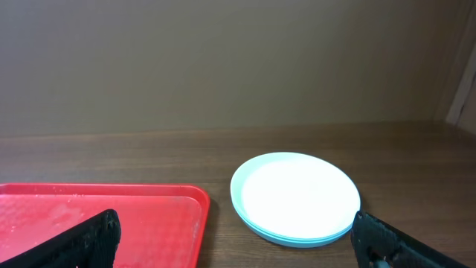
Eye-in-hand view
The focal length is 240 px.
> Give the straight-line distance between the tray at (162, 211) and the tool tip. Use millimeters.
About 301 millimeters
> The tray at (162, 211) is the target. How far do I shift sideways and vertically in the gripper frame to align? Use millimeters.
Left 112 millimeters, down 186 millimeters
